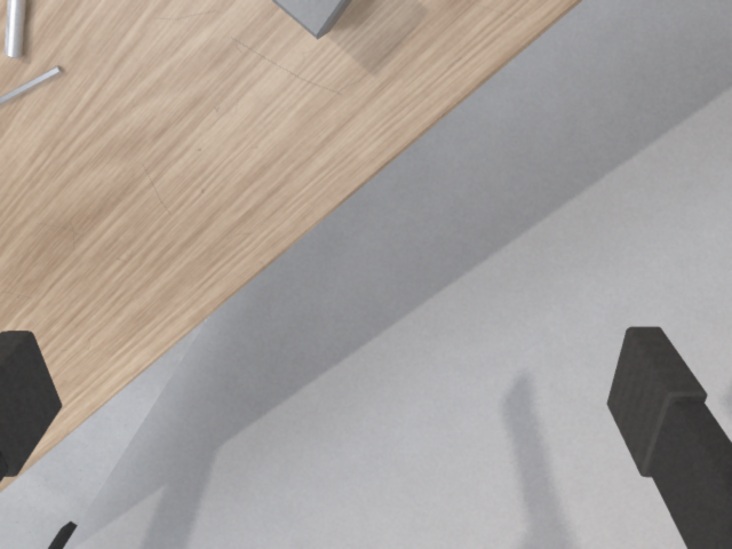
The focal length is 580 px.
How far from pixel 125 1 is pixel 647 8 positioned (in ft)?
1.971

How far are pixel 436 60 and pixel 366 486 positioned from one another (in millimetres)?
254

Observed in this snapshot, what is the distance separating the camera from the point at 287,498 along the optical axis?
42.2 cm

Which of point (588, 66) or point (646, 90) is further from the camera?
point (588, 66)

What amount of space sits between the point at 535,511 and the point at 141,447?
2.376ft

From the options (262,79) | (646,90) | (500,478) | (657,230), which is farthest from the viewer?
(646,90)

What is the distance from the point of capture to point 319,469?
41.9 cm

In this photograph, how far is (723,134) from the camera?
0.362 metres

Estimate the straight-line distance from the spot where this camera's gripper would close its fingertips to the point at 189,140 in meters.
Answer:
0.205

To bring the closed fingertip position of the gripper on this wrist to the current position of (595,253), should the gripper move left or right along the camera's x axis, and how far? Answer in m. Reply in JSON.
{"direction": "right", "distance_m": 0.153}

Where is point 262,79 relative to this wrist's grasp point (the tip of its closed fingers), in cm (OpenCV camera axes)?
(-4.0, -10.6, 15.4)

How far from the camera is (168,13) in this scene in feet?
0.824

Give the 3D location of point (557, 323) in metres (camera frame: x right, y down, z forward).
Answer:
(0.114, 0.029, 0.343)

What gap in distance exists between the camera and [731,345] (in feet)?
0.802

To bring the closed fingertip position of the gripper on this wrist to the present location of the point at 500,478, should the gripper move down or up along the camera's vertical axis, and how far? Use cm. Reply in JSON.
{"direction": "down", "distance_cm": 8.4}

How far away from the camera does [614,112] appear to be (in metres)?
0.503

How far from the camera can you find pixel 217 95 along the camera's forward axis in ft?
0.873

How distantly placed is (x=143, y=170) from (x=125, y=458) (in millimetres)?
707

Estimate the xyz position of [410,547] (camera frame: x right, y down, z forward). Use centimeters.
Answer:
(2.3, 14.0, 29.5)

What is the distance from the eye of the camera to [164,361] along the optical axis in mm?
1417

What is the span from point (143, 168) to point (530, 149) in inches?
16.37

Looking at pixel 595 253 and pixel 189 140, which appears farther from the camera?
pixel 595 253

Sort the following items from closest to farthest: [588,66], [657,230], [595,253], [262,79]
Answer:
[262,79] → [657,230] → [595,253] → [588,66]

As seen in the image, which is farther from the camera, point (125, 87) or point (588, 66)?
point (588, 66)

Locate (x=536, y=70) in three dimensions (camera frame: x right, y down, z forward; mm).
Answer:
(234, -280, 787)

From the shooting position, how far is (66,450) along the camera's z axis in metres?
1.600

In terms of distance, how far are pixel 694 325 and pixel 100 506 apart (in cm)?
77.0
